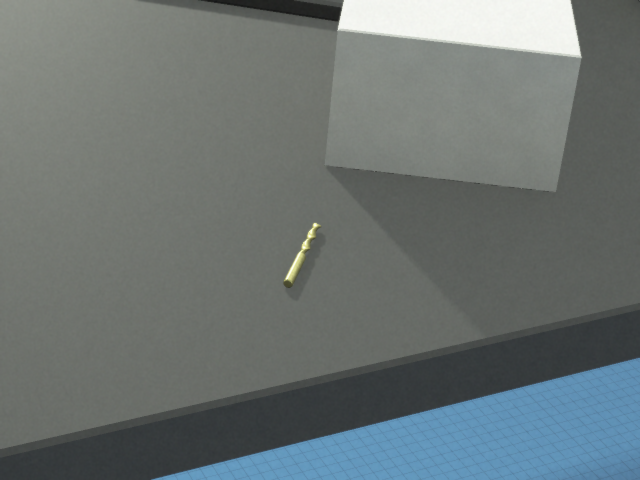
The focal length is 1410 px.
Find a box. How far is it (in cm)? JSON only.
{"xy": [454, 89], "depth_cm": 65.4}
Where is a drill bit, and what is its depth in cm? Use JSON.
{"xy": [300, 257], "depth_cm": 59.6}
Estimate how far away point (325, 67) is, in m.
0.784
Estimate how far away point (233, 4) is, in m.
0.852
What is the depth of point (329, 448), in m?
2.002
